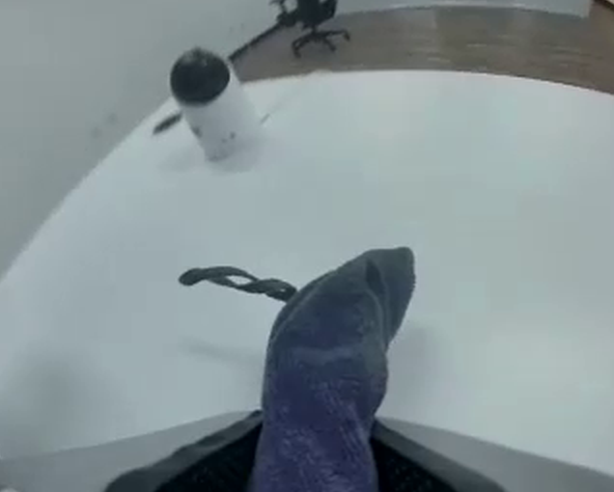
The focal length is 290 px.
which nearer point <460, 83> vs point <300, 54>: point <460, 83>
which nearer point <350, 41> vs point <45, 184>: point <45, 184>
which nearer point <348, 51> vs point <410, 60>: point <410, 60>
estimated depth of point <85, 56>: 1.92 meters
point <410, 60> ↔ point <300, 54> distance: 1.05 meters
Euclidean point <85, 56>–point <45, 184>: 1.12 meters
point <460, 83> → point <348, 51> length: 2.51 meters
